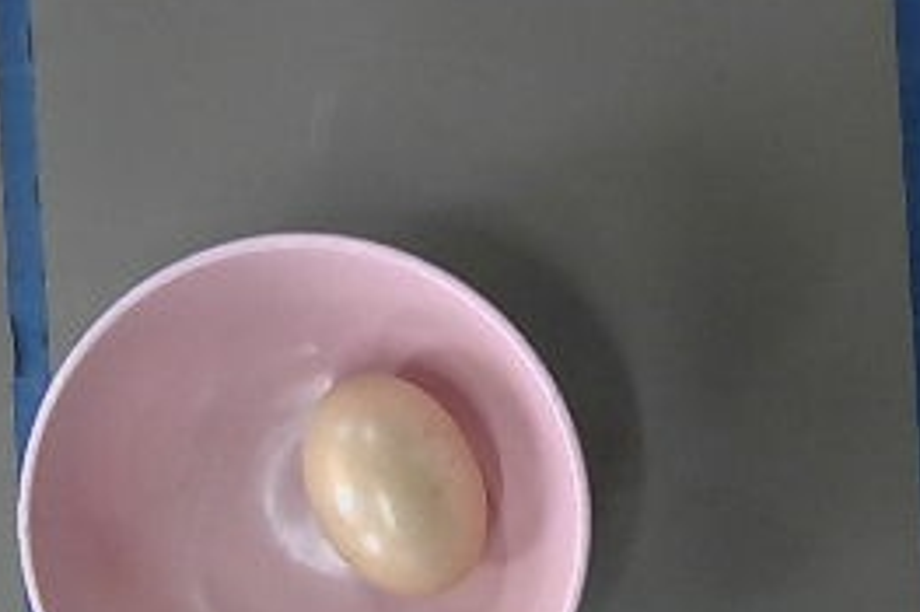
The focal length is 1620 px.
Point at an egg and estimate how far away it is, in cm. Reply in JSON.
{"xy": [397, 487], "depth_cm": 39.5}
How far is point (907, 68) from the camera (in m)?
0.428
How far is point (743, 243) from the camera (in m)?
0.430
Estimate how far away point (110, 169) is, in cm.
43.5
